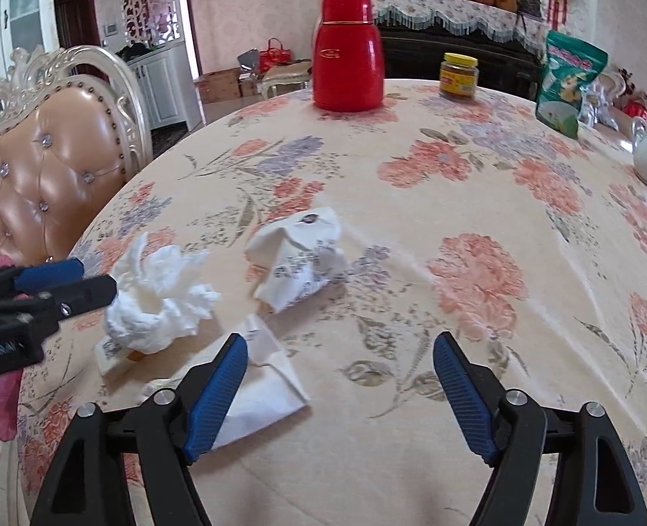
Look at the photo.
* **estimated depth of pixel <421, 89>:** 60.1 centimeters.
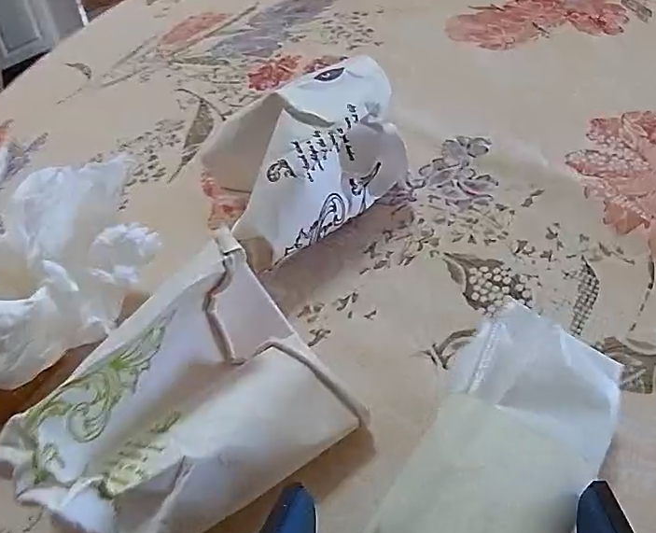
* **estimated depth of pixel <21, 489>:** 11.4 centimeters.
